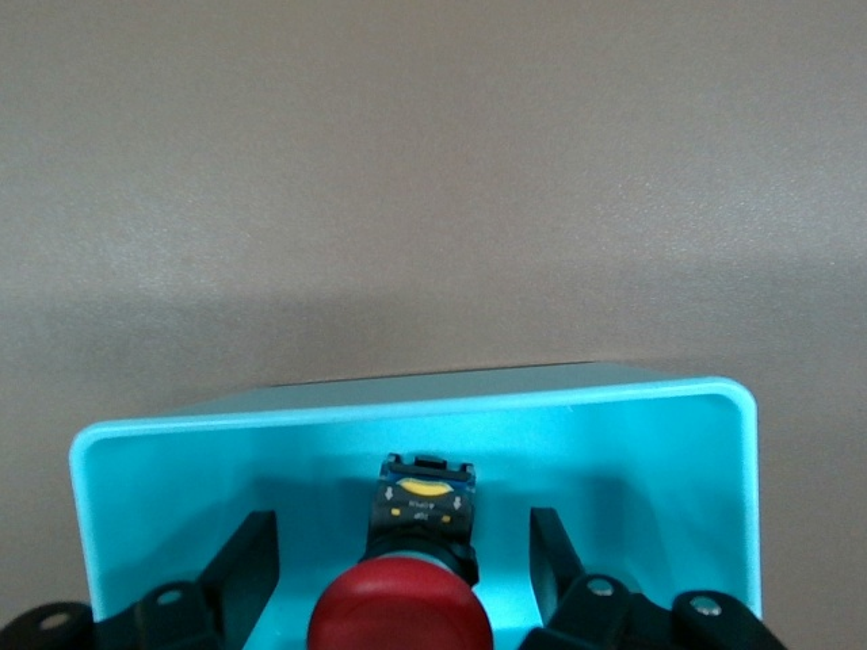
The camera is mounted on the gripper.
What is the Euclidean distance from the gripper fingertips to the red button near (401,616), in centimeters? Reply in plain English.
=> The red button near (401,616) is located 6.3 centimeters from the end effector's fingertips.
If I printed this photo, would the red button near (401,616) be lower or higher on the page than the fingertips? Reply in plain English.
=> The red button near (401,616) is lower in the photo.
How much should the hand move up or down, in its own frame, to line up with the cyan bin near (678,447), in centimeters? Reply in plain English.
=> Relative to where the jaws point in the wrist view, the cyan bin near (678,447) is 3.5 centimeters up.
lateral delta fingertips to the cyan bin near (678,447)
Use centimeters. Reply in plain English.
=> In the left-right direction, the cyan bin near (678,447) is displaced from the claw by 7.2 centimeters to the right.
